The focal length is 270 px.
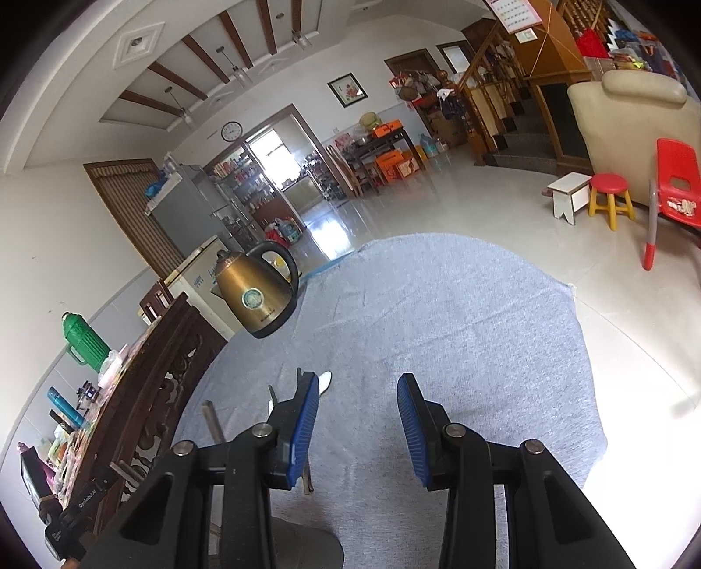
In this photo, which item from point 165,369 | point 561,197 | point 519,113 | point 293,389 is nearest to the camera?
point 293,389

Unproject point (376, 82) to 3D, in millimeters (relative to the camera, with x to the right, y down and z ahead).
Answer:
(360, -3775, 3298)

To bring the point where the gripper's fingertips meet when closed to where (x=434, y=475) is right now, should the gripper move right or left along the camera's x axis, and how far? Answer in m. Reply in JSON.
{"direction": "right", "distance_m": 0.021}

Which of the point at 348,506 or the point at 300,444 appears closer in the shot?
the point at 300,444

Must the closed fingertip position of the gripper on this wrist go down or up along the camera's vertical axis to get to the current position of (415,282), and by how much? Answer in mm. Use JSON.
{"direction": "up", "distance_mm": 83}

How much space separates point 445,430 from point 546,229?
65.81 inches

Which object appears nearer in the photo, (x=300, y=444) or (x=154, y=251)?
(x=300, y=444)

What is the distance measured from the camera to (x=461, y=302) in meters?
0.36

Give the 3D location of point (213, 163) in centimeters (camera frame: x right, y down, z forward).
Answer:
(-230.2, -236.8, 347.8)

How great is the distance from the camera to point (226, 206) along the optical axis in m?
2.92

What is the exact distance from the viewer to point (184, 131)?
2.81 meters

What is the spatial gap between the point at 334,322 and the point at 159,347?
59.6 cm

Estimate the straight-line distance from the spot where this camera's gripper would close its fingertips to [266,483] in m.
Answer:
0.07

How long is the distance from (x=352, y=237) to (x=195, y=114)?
3090 mm

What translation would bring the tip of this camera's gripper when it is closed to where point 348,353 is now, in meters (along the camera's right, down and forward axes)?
(-0.011, 0.034, 0.289)

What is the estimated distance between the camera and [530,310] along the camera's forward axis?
28.4 cm

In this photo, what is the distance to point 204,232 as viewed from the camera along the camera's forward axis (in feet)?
8.16

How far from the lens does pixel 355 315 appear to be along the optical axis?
49.0cm

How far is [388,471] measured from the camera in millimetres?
238

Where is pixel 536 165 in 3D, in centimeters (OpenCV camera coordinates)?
(159.4, -126.1, 171.3)

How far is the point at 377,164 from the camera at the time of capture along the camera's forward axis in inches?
142.29

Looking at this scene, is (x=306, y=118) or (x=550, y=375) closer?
(x=550, y=375)

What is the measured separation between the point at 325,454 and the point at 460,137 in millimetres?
4654

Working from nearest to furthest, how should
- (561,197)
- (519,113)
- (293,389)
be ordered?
1. (293,389)
2. (561,197)
3. (519,113)

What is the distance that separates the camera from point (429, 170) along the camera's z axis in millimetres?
3343

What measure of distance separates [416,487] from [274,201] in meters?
4.48

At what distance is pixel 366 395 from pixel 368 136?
152.57 inches
